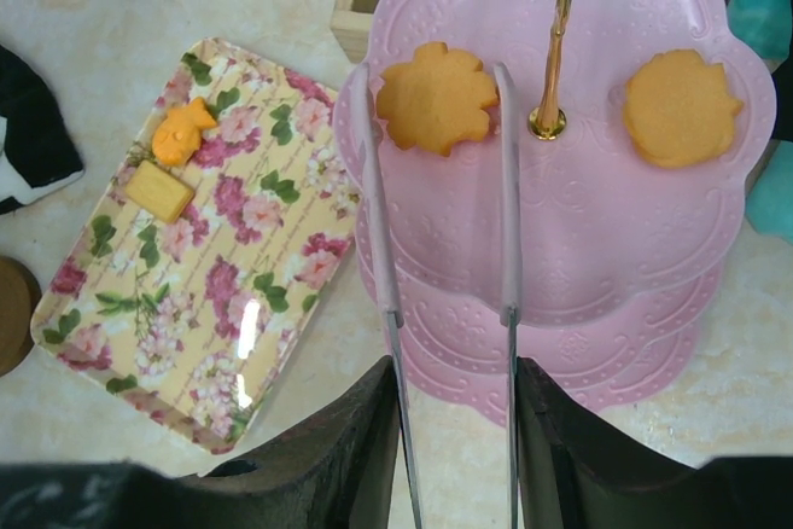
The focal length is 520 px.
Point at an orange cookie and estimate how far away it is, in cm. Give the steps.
Pixel: (439, 91)
Endpoints: (389, 134), (482, 72)
Apparent size = sqrt((482 - 389)**2 + (134 - 72)**2) = 112 px
Actual size ~ 4.1 cm
Distance = focal length * actual size / apparent size = 520 * 4.1 / 112 = 19.0 cm
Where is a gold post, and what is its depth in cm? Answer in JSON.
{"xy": [546, 115], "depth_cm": 18.6}
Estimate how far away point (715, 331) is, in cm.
37.9
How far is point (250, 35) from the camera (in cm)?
45.5
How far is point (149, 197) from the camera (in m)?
0.431
